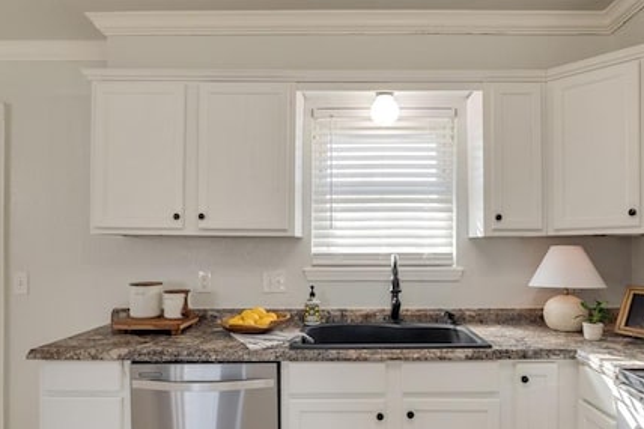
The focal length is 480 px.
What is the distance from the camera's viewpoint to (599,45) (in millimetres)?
2551

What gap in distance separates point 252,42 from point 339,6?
0.49 metres

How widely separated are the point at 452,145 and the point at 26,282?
2.50 meters

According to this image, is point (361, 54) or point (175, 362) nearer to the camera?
point (175, 362)

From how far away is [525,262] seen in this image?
2.53 m

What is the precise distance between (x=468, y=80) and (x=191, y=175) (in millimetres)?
1419

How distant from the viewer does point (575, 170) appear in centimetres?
220

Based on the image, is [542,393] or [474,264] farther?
[474,264]

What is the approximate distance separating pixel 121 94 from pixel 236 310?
48.3 inches

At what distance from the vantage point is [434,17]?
2.52m

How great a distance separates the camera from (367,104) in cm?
267

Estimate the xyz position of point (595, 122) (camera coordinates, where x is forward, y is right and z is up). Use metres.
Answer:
(2.14, 1.22, 0.41)

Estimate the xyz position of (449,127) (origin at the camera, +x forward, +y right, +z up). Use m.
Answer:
(2.64, 0.70, 0.48)

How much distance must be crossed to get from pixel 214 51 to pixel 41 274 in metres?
1.57

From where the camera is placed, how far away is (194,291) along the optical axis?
8.49 feet

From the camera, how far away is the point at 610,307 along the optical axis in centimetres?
247

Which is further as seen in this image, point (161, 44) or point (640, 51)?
point (161, 44)

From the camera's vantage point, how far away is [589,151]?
2156 mm

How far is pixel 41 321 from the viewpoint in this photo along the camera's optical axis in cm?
271

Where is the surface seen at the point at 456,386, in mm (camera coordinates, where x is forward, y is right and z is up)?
(1880, 541, -688)

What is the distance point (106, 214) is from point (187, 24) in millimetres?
1069
